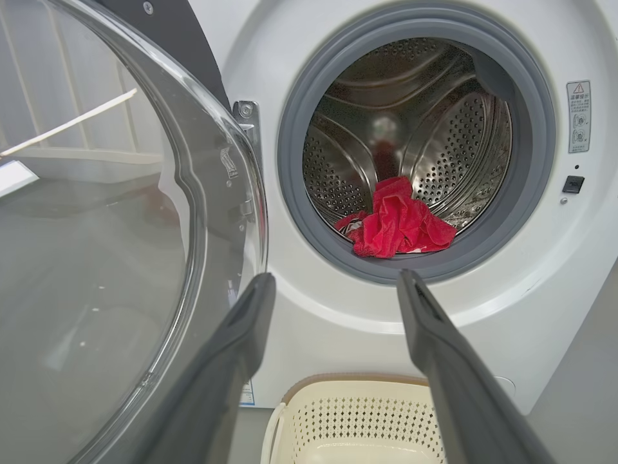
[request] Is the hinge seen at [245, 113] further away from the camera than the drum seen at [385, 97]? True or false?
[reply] false
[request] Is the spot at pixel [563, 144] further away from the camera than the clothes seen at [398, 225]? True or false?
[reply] false
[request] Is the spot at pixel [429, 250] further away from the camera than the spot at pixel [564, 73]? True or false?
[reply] true
